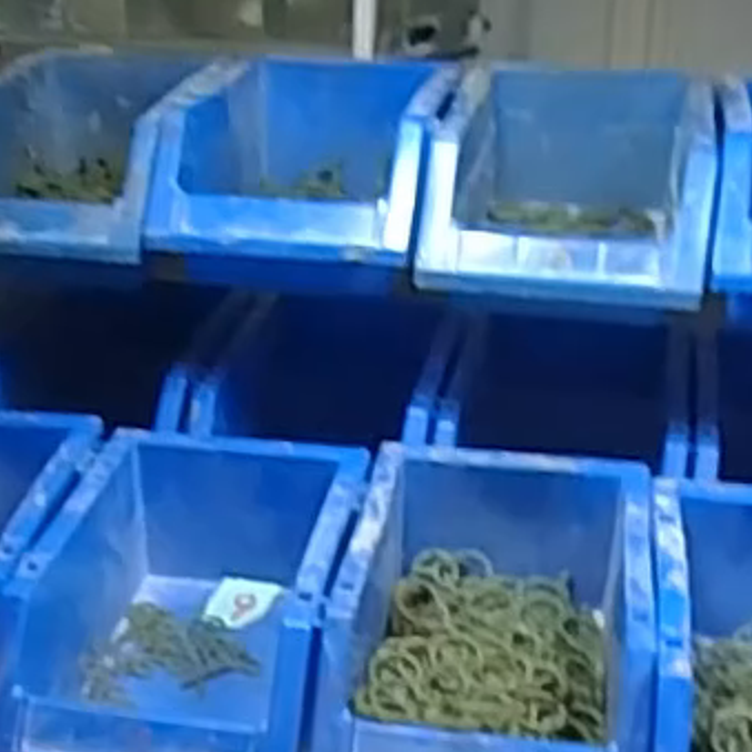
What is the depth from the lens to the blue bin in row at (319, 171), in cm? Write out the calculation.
Opposite edges: (149, 175), (422, 175)
True span parallel to the image plane ≈ 13.6 cm
Span in pixels = 422 - 149 = 273 px
Focal length ≈ 1260 px
Depth = focal length · true span / span in pixels = 1260 · 13.6 / 273 = 62.8 cm
